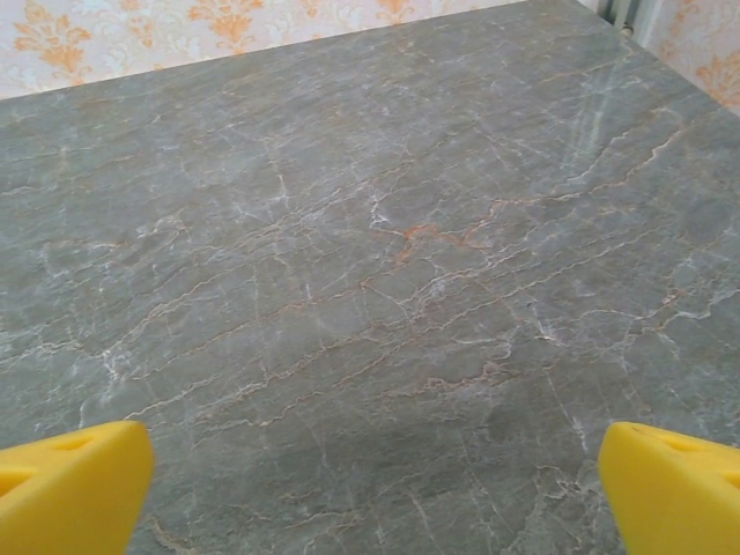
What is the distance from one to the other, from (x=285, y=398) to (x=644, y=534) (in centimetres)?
12.9

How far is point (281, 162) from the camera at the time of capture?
0.281 meters

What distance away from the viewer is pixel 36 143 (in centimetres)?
33.1

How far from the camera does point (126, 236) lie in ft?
0.825

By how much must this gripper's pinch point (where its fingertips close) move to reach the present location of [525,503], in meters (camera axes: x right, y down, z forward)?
(0.048, 0.039, 0.052)

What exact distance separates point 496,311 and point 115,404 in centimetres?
16.4

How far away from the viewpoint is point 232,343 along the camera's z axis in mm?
197

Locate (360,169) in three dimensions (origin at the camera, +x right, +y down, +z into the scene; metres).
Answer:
(-0.009, -0.062, 0.268)

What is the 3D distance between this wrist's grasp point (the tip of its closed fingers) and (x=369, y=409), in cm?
8.0

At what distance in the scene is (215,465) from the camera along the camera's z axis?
16.4 cm

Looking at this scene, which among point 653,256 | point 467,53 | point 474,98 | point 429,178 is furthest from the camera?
point 467,53

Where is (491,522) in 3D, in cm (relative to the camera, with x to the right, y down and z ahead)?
(3.7, 7.9, 14.2)

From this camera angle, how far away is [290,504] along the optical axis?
152mm

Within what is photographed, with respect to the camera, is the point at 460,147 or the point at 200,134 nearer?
the point at 460,147

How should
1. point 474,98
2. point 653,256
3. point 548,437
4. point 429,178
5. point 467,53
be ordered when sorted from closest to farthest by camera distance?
point 548,437
point 653,256
point 429,178
point 474,98
point 467,53

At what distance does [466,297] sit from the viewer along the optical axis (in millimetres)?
200

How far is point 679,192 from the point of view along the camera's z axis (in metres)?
0.228

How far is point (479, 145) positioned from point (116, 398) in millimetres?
230

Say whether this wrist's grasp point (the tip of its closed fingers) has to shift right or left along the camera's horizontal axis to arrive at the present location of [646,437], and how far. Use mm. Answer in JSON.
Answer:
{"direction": "right", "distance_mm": 49}

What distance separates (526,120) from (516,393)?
186mm

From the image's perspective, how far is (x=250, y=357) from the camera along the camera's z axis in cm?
19.2

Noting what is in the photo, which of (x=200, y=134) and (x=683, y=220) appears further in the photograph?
(x=200, y=134)

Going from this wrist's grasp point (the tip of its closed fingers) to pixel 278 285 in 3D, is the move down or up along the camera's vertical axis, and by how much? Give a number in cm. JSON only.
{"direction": "up", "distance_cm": 3.0}

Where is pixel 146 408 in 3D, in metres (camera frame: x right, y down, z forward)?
(-0.092, 0.055, 0.182)

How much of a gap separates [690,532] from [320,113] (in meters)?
0.300

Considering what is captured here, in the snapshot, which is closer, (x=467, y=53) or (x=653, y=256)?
(x=653, y=256)

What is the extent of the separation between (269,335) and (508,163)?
162 millimetres
